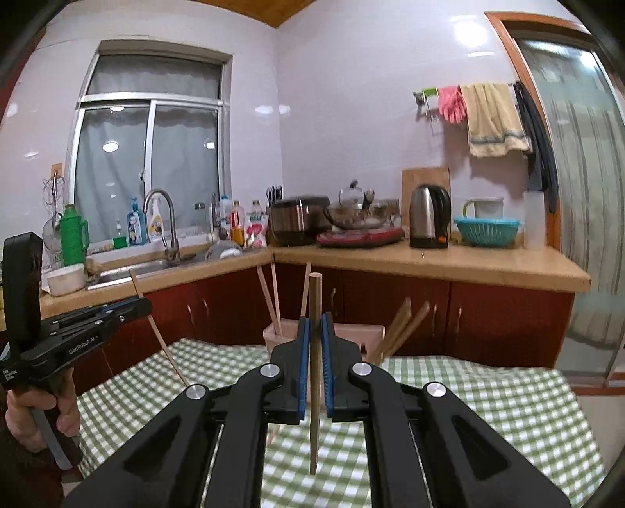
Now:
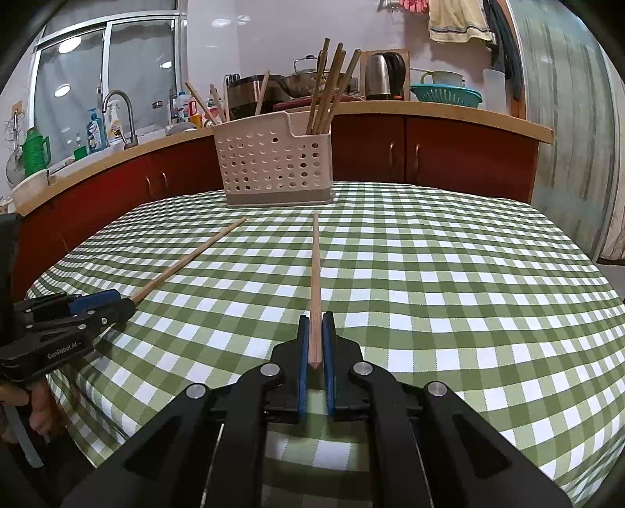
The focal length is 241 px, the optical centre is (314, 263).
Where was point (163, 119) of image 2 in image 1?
[205, 222]
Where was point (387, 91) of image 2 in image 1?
[432, 232]
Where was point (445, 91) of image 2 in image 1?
[487, 226]
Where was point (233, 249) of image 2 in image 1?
[293, 473]
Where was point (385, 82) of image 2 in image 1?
[430, 223]
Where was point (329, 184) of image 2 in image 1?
hidden
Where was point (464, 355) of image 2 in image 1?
out of view
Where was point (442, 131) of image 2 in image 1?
[486, 295]
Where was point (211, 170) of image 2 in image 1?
[253, 301]
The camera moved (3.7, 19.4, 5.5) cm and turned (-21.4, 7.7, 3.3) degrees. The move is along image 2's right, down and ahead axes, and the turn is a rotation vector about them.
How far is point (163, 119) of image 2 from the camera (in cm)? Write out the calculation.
Match in image 1: (205, 222)
Lens distortion: too large to triangulate
Estimated depth ≈ 103.7 cm
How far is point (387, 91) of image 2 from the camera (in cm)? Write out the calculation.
Match in image 1: (432, 232)
Lens distortion: too large to triangulate
Estimated depth ≈ 63.7 cm
